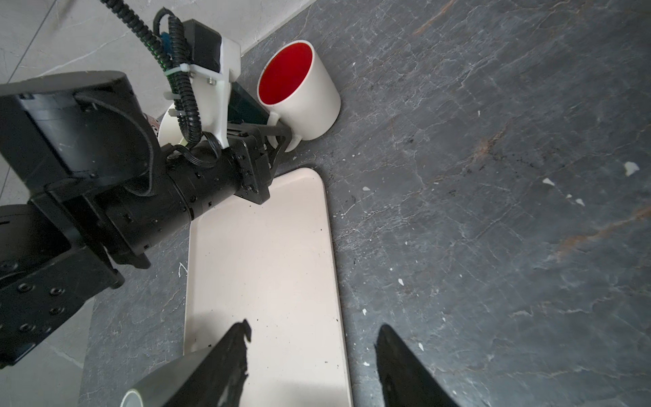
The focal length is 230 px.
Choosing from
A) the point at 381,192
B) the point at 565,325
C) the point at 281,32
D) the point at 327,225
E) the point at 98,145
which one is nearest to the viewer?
the point at 98,145

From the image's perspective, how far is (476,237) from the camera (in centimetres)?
21.6

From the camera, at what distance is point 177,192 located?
18.3 centimetres

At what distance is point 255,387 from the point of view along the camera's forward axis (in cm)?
29.2

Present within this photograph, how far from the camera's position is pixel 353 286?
26.1 cm

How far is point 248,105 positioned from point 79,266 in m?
0.225

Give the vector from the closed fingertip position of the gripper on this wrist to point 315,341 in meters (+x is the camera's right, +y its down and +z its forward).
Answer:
(0.006, 0.101, 0.173)

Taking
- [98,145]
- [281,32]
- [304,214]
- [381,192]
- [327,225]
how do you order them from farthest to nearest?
1. [281,32]
2. [304,214]
3. [327,225]
4. [381,192]
5. [98,145]

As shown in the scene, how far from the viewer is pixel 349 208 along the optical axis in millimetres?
284

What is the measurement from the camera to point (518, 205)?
205mm

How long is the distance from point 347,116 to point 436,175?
139mm

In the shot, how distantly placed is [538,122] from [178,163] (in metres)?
0.323

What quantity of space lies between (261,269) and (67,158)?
0.238 meters

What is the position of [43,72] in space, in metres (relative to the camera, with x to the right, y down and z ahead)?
(-0.577, -0.267, 0.494)

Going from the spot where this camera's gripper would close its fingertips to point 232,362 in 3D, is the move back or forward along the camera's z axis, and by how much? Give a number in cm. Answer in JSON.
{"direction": "back", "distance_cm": 2.1}

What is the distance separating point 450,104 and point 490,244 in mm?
145

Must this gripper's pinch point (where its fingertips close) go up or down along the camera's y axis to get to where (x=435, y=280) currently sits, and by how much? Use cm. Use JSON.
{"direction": "down", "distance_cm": 2.1}

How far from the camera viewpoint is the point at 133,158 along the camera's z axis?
5.78 inches

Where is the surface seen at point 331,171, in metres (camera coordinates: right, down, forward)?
(0.028, -0.041, 0.309)

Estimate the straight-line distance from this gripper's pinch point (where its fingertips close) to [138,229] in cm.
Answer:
14.7

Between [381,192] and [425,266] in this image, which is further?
[381,192]

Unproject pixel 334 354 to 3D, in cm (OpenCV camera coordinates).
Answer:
(2.6, 15.7, 25.3)

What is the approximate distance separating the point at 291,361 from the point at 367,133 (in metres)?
0.281

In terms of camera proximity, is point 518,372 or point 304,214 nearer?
point 518,372

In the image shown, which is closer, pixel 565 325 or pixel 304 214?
pixel 565 325

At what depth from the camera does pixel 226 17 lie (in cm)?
44.0

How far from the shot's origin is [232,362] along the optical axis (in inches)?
2.90
